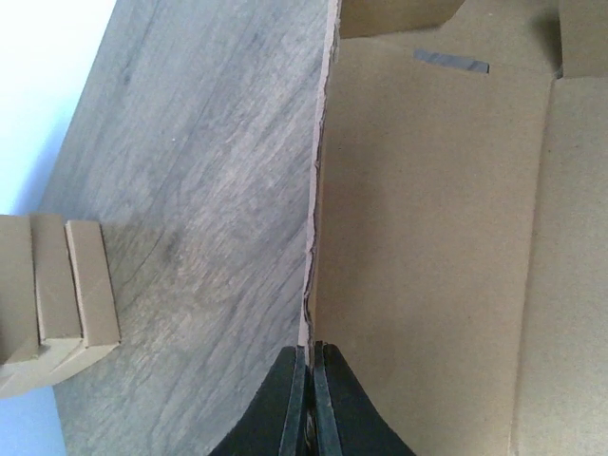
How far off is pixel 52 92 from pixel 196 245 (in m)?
0.348

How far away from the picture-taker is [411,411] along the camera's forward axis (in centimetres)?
13.8

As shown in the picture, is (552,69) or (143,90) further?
(143,90)

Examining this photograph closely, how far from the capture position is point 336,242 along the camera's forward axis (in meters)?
0.134

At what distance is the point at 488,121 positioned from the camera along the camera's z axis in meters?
0.142

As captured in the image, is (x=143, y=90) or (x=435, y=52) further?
(x=143, y=90)

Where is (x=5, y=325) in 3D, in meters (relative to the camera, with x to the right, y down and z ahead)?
(-0.249, 0.077, 0.303)

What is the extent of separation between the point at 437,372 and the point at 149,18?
38.5 cm

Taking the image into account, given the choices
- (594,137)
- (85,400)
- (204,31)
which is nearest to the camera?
(594,137)

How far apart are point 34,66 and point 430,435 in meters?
0.544

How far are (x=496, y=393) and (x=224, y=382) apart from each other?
185 millimetres

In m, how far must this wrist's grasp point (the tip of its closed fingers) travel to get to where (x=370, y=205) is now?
0.065

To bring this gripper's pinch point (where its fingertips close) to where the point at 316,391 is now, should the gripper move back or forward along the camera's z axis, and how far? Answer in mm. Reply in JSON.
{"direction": "back", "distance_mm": 27}

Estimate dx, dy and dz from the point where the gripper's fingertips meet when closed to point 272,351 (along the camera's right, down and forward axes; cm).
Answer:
(-2.3, 4.1, 14.0)

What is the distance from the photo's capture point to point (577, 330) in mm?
134

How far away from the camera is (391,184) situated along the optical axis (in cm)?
14.0

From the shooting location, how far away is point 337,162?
138 mm

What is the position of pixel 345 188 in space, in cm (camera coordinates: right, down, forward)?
(1.4, -1.6, 13.7)

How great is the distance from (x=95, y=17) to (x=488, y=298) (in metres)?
0.508

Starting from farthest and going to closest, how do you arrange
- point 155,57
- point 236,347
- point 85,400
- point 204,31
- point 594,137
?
point 85,400
point 155,57
point 204,31
point 236,347
point 594,137

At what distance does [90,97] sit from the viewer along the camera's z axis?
434 mm

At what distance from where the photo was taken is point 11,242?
12.99 inches

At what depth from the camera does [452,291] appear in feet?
0.459

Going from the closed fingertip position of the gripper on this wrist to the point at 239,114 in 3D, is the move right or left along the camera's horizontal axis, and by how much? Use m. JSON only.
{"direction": "left", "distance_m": 0.049}

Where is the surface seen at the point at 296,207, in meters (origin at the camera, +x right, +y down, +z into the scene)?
(-0.007, -0.014, 0.225)

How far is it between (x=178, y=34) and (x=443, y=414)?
338 mm
